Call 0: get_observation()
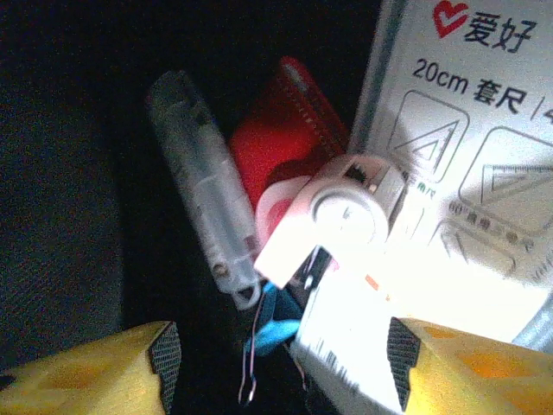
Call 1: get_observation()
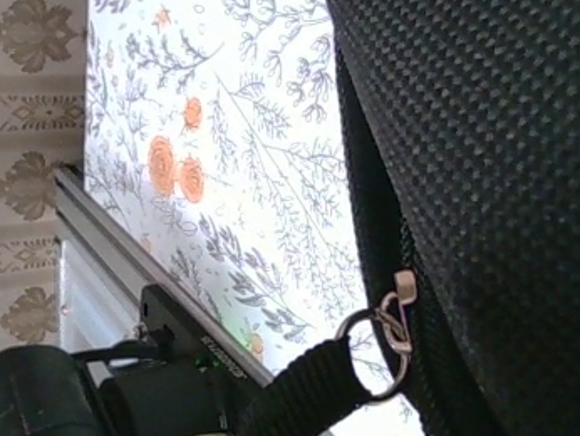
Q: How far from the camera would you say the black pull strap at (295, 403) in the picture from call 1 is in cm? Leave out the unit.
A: 7.8
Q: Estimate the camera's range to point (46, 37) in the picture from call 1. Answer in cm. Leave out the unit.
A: 55.5
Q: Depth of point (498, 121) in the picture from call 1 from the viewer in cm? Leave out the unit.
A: 6.6
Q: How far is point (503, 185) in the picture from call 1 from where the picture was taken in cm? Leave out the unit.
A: 6.5
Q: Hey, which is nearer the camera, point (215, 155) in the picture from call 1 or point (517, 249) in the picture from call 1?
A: point (517, 249) in the picture from call 1
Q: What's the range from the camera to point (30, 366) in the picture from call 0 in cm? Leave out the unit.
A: 6.7
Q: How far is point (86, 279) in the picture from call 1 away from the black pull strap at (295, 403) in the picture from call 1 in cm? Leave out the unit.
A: 52.3
